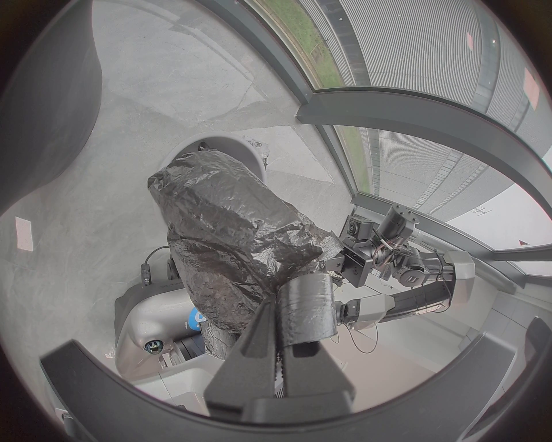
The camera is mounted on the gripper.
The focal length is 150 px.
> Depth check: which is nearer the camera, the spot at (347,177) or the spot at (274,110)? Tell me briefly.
The spot at (274,110), I think.
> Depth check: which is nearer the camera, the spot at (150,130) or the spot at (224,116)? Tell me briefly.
The spot at (150,130), I think.
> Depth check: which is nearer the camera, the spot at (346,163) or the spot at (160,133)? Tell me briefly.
The spot at (160,133), I think.
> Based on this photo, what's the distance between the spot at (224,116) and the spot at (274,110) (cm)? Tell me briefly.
Just about 21.3 centimeters.
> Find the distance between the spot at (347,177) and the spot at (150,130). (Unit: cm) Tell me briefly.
Estimated: 131.8 centimeters.
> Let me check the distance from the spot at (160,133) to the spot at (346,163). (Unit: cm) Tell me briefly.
roughly 115.3 centimeters
